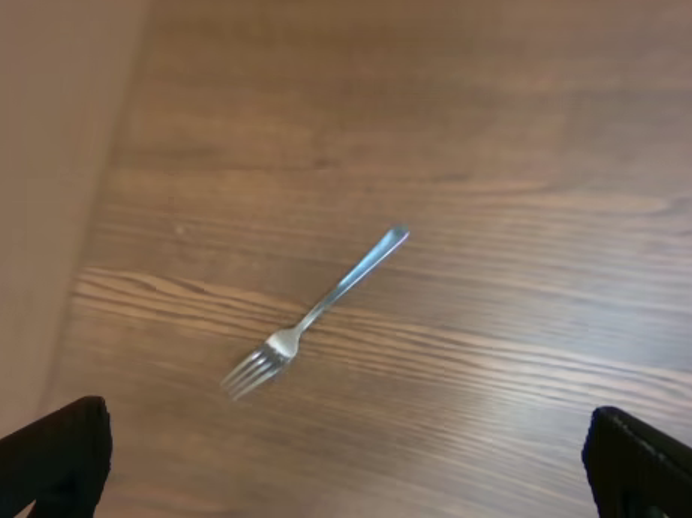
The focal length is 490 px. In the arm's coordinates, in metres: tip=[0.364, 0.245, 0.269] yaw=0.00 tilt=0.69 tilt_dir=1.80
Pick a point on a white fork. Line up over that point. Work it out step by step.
White fork: at (263, 365)
Spot straight below the gripper: (417, 371)
Offset right in the picture: about -0.121 m
Offset up in the picture: about 0.003 m
Picture right, in the arm's axes = (cos(yaw), sin(yaw)) = (cos(0.00), sin(0.00)) = (1.000, 0.000)
Picture up, in the arm's axes = (-sin(yaw), cos(yaw)) = (0.000, 1.000)
Move = offset right * picture right + offset up * picture up = -0.121 * (1.000, 0.000) + 0.003 * (0.000, 1.000) = (-0.121, 0.003) m
Goal = tip + move = (0.364, 0.245) + (-0.121, 0.003) = (0.243, 0.248) m
Distance to move = sqrt((-0.121)^2 + 0.003^2) = 0.121 m
Already lined up (within 0.02 m)? 0.121 >= 0.02, so no
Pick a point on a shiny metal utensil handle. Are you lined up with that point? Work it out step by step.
Shiny metal utensil handle: at (397, 234)
Spot straight below the gripper: (417, 371)
Offset right in the picture: about -0.014 m
Offset up in the picture: about 0.105 m
Picture right, in the arm's axes = (cos(yaw), sin(yaw)) = (cos(0.00), sin(0.00)) = (1.000, 0.000)
Picture up, in the arm's axes = (-sin(yaw), cos(yaw)) = (0.000, 1.000)
Move = offset right * picture right + offset up * picture up = -0.014 * (1.000, 0.000) + 0.105 * (0.000, 1.000) = (-0.014, 0.105) m
Goal = tip + move = (0.364, 0.245) + (-0.014, 0.105) = (0.350, 0.350) m
Distance to move = sqrt((-0.014)^2 + 0.105^2) = 0.106 m
Lined up (within 0.02 m)? 0.106 >= 0.02, so no
